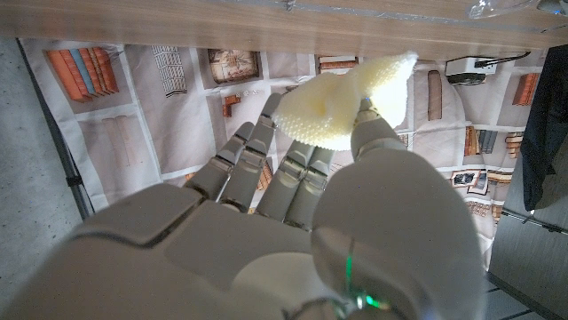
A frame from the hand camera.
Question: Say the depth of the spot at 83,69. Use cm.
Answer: The spot at 83,69 sits about 50.8 cm away.

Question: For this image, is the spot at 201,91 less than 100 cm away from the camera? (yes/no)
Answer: Yes.

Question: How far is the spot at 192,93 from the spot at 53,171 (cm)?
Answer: About 43.0 cm apart.

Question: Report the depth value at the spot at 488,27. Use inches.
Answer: About 16.9 in from the camera.

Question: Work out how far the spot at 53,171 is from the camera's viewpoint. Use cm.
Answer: Approximately 54.9 cm.

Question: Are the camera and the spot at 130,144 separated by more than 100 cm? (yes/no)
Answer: No.

